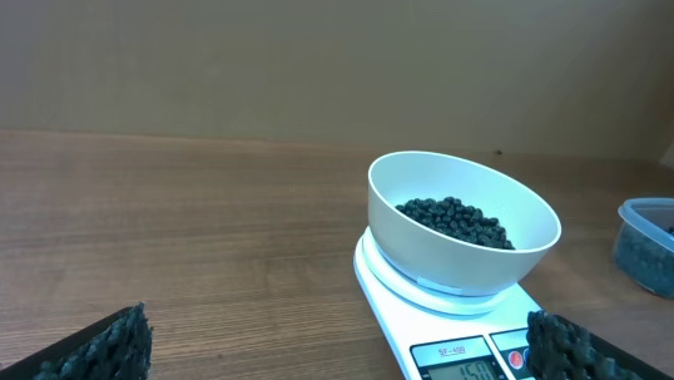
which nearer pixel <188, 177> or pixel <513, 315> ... pixel <513, 315>
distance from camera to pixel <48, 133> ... 53.2 centimetres
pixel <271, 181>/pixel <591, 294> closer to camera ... pixel <591, 294>
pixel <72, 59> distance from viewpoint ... 50.7 centimetres
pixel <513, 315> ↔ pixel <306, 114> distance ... 41.3 centimetres
